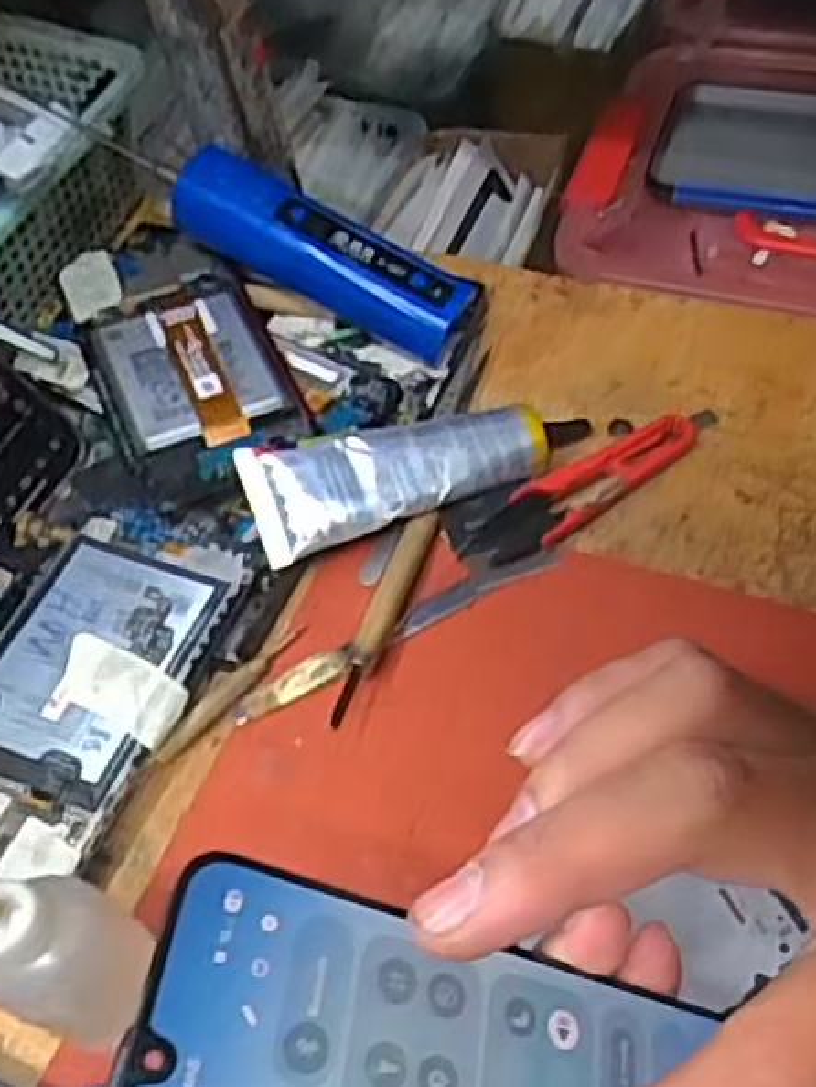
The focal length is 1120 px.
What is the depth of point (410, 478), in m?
0.43
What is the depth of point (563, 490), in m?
0.44
